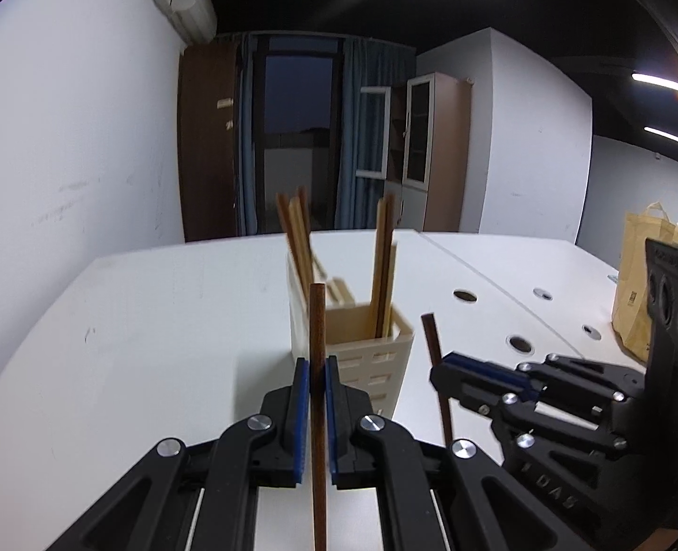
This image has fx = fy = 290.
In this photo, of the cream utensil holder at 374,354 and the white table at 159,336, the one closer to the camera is the cream utensil holder.
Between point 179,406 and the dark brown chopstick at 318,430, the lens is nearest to the dark brown chopstick at 318,430.
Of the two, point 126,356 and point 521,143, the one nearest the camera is point 126,356.
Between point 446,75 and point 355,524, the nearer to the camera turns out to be point 355,524.
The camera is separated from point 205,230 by 207.5 centimetres.
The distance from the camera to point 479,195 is 203.3 centimetres.
